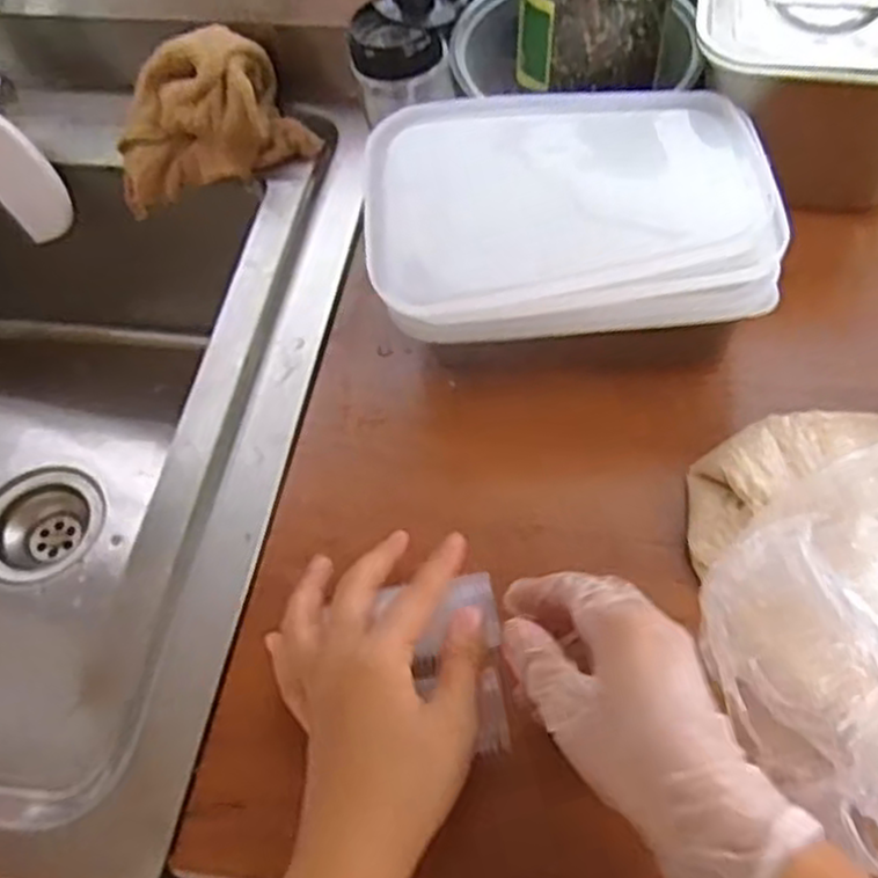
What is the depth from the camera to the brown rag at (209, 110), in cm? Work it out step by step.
Opposite edges: (127, 206), (322, 139)
Physical size across the line of sight ≈ 14.7 cm
Size in the image = sqrt((322 - 127)^2 + (206 - 139)^2) = 206 px
Focal length ≈ 880 px
Distance from the camera = focal length * physical size / size in the image = 880 * 14.7 / 206 = 62.8 cm
